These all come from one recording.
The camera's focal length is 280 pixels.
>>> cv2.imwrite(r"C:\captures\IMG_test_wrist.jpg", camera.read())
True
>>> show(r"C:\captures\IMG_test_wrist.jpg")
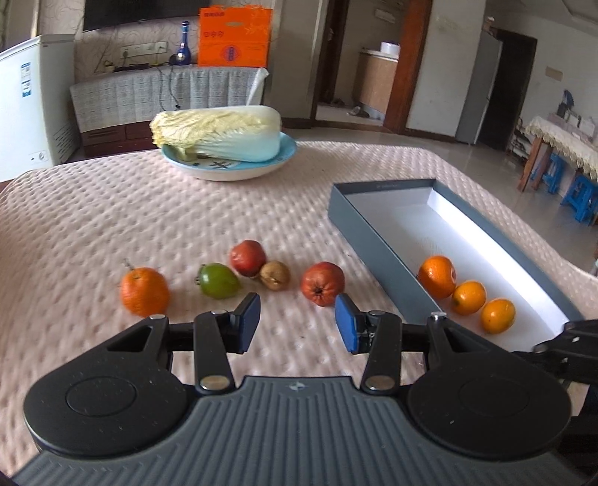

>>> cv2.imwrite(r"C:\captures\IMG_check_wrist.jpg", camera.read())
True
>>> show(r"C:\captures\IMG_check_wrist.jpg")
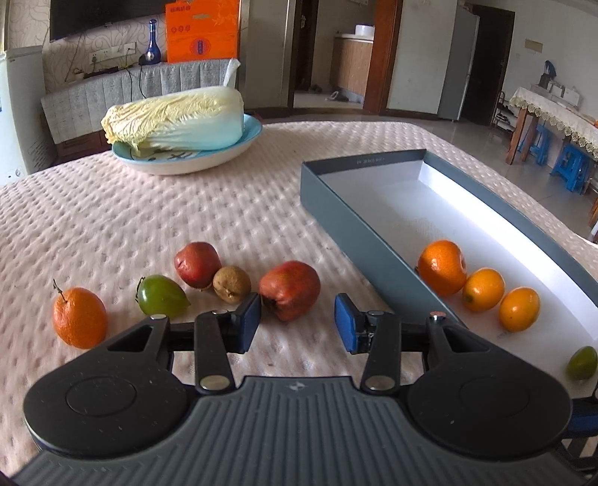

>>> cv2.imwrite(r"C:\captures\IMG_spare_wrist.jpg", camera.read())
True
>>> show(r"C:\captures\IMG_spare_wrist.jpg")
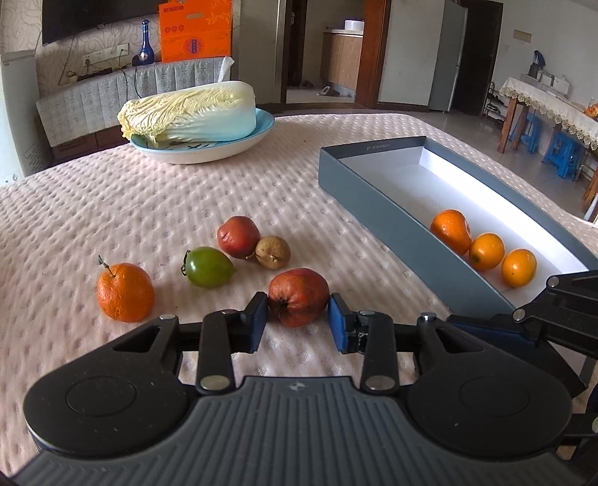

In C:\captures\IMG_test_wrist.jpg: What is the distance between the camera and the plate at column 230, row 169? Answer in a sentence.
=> The z-distance from the camera to the plate at column 230, row 169 is 31.9 cm.
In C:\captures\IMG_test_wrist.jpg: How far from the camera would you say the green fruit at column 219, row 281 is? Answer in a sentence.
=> The green fruit at column 219, row 281 lies at roughly 20.1 cm from the camera.
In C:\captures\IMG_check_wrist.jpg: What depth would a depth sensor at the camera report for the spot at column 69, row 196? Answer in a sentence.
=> Relative to the camera, the spot at column 69, row 196 sits at a depth of 24.9 cm.
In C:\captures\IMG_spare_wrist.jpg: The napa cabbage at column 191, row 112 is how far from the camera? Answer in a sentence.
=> As far as I can tell, the napa cabbage at column 191, row 112 is 30.7 cm from the camera.
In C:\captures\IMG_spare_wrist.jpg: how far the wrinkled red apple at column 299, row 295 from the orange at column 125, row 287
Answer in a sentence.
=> distance from the wrinkled red apple at column 299, row 295 to the orange at column 125, row 287 is roughly 10.1 cm
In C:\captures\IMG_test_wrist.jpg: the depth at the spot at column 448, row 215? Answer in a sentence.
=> Measured from the camera, the spot at column 448, row 215 is 34.2 cm away.
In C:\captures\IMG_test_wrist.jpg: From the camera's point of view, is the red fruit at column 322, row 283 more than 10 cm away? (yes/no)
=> yes
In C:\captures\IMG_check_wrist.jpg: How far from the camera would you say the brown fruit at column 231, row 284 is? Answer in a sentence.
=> The brown fruit at column 231, row 284 appears at a camera distance of 16.1 cm.
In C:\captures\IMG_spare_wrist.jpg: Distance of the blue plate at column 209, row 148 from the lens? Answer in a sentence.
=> Looking through the camera, the blue plate at column 209, row 148 is about 28.2 cm away.
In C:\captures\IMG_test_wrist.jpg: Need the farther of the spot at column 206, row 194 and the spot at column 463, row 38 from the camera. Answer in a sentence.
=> For the spot at column 206, row 194 versus the spot at column 463, row 38, the deeper object is the spot at column 463, row 38.
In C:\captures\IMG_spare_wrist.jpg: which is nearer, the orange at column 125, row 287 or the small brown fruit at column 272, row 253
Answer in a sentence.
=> When the orange at column 125, row 287 and the small brown fruit at column 272, row 253 are compared by distance to the camera, the closer is the orange.
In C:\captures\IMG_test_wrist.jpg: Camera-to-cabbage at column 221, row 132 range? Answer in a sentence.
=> The cabbage at column 221, row 132 is at a depth of 35.2 cm.
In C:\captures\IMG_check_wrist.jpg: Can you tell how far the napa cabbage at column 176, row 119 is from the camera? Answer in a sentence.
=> The camera's distance to the napa cabbage at column 176, row 119 comes out to 28.8 cm.
